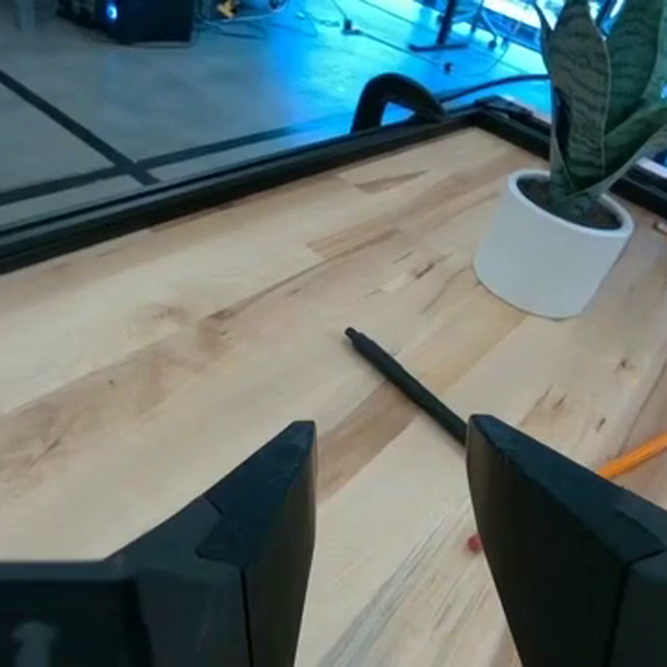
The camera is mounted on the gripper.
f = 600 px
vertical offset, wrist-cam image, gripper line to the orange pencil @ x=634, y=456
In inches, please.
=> 5.0 down
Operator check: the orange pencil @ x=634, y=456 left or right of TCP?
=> right
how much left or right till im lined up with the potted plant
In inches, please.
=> 5.5 right
